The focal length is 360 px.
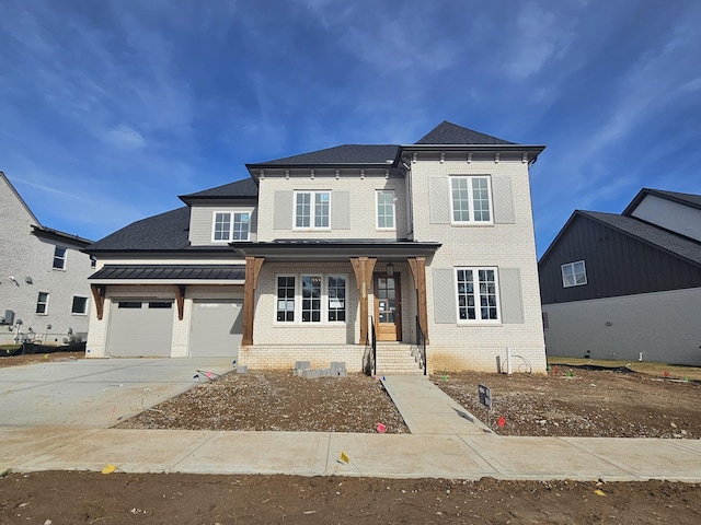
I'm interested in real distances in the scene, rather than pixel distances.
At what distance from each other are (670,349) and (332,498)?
16731mm

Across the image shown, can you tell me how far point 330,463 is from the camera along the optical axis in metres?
4.09

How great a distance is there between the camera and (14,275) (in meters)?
17.9

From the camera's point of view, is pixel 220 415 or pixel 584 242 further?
pixel 584 242

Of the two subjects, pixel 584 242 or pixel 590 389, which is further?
pixel 584 242

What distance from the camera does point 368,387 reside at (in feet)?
27.6

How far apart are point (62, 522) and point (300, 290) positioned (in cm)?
954

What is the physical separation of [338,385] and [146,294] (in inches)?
390

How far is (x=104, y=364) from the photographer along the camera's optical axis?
469 inches

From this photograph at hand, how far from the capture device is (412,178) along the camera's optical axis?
472 inches

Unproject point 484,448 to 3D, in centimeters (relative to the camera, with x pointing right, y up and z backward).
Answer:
(174, -243, -468)

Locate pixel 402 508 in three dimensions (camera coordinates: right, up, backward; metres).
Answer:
(0.46, -2.18, -3.19)

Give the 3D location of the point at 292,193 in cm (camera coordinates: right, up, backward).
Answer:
(-211, 255, -1317)

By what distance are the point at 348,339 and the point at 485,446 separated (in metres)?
7.46

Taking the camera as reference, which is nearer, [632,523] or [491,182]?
[632,523]

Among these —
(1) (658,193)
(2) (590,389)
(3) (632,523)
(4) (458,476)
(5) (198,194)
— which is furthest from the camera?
(1) (658,193)

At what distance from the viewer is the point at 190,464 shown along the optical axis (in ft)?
13.2

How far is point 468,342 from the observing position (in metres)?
11.0

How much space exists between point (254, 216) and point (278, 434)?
11383 millimetres

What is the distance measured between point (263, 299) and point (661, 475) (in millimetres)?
10466

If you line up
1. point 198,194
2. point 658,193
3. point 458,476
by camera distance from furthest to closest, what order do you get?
point 658,193 > point 198,194 > point 458,476

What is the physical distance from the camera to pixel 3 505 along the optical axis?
122 inches

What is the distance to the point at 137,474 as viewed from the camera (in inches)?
149
